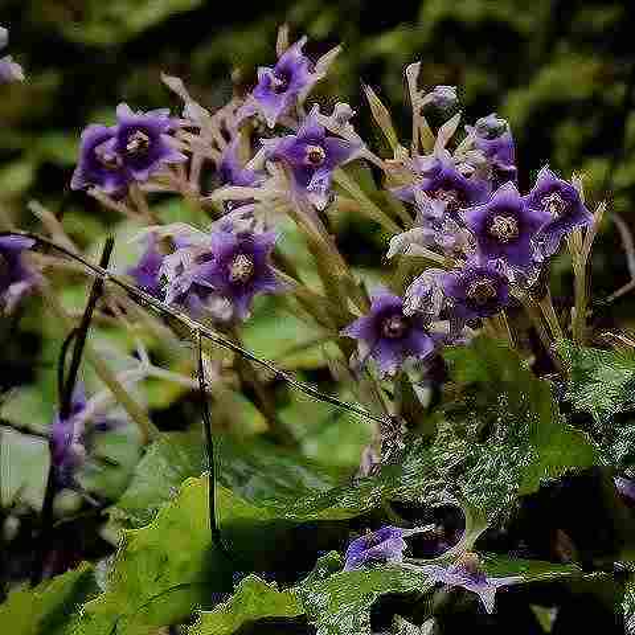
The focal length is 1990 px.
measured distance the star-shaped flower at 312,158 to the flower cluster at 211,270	4 cm
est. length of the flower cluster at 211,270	4 cm
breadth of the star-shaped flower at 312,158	2 cm
